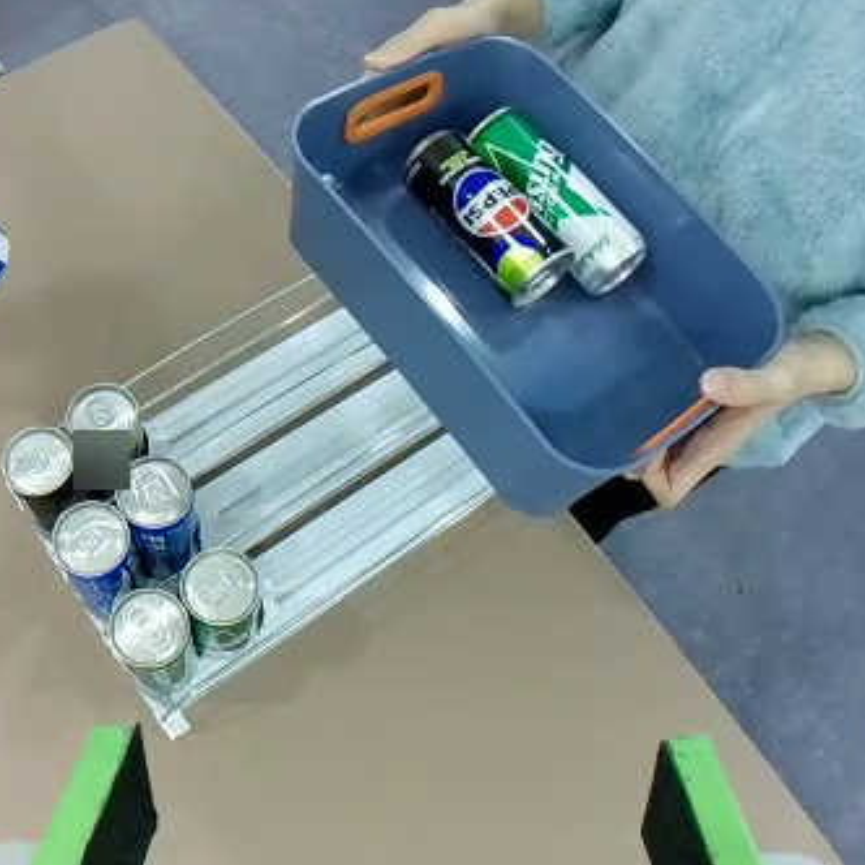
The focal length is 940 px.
Q1. Suppose the camera faces due south. Is the green can at [608, 248] on the west or east side of the black can at [475, 201]?
A1. west

Q2. If the black can at [475, 201] should be pushed toward the green can at [608, 248], do the fingers go on its right or left side in the camera image?
A2. left

